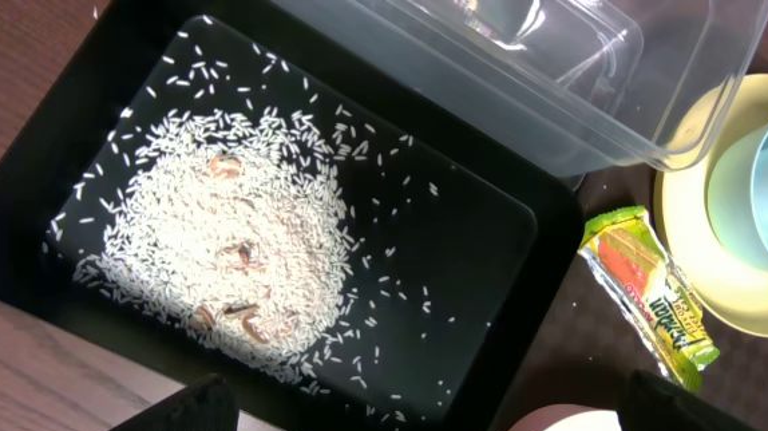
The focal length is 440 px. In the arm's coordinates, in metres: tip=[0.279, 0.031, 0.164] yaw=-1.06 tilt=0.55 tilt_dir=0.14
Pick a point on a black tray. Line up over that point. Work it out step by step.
Black tray: pixel (493, 236)
Spot straight below the gripper: (358, 310)
Gap right in the image ≈ 0.085 m
Gap up in the image ≈ 0.047 m
Image right, in the arm's axes = (cos(yaw), sin(yaw)) = (cos(-1.06), sin(-1.06)) = (0.489, -0.872)
Image up, in the arm's axes = (-sin(yaw), cos(yaw)) = (0.872, 0.489)
Move = gap right × image right + gap up × image up = 0.085 × (0.489, -0.872) + 0.047 × (0.872, 0.489) = (0.083, -0.051) m
Goal = tip + move = (0.279, 0.031) + (0.083, -0.051) = (0.362, -0.020) m
Distance to move = √(0.083² + (-0.051)²) = 0.097 m
Already lined up (within 0.02 m)? 0.097 ≥ 0.02, so no
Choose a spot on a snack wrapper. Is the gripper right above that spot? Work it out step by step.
Snack wrapper: pixel (636, 269)
Spot straight below the gripper: (358, 310)
Gap right in the image ≈ 0.187 m
Gap up in the image ≈ 0.026 m
Image right, in the arm's axes = (cos(yaw), sin(yaw)) = (cos(-1.06), sin(-1.06)) = (0.489, -0.872)
Image up, in the arm's axes = (-sin(yaw), cos(yaw)) = (0.872, 0.489)
Move = gap right × image right + gap up × image up = 0.187 × (0.489, -0.872) + 0.026 × (0.872, 0.489) = (0.114, -0.150) m
Goal = tip + move = (0.279, 0.031) + (0.114, -0.150) = (0.393, -0.119) m
Distance to move = √(0.114² + (-0.150)²) = 0.188 m
Lined up (within 0.02 m)? 0.188 ≥ 0.02, so no
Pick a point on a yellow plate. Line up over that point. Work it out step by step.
Yellow plate: pixel (763, 303)
Spot straight below the gripper: (358, 310)
Gap right in the image ≈ 0.295 m
Gap up in the image ≈ 0.003 m
Image right, in the arm's axes = (cos(yaw), sin(yaw)) = (cos(-1.06), sin(-1.06)) = (0.489, -0.872)
Image up, in the arm's axes = (-sin(yaw), cos(yaw)) = (0.872, 0.489)
Move = gap right × image right + gap up × image up = 0.295 × (0.489, -0.872) + 0.003 × (0.872, 0.489) = (0.147, -0.256) m
Goal = tip + move = (0.279, 0.031) + (0.147, -0.256) = (0.426, -0.225) m
Distance to move = √(0.147² + (-0.256)²) = 0.295 m
Already lined up (within 0.02 m)? 0.295 ≥ 0.02, so no
